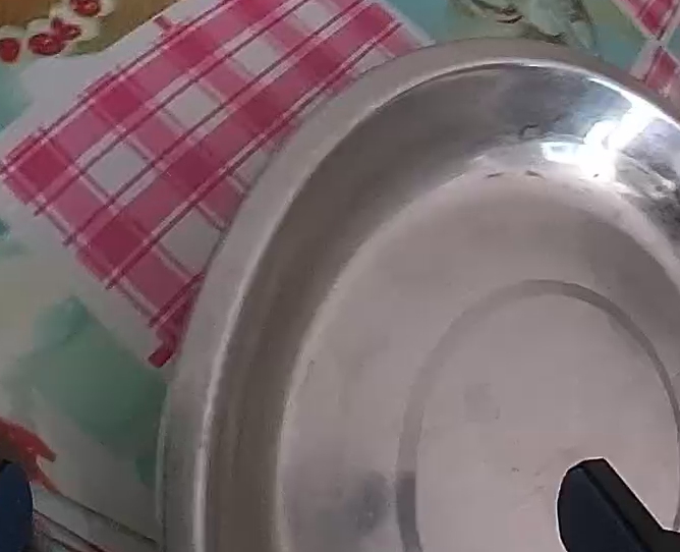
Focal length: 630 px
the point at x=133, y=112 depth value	5.8 in
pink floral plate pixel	not found
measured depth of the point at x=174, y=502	3.8 in
